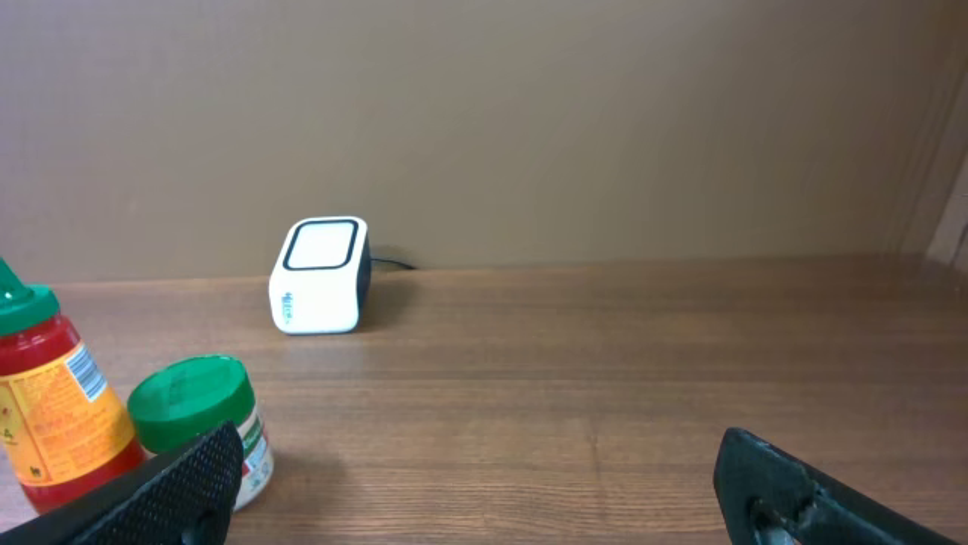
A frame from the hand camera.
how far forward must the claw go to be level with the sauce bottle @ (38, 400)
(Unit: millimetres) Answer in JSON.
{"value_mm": 136}
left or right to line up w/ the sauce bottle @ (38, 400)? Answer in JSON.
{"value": "left"}
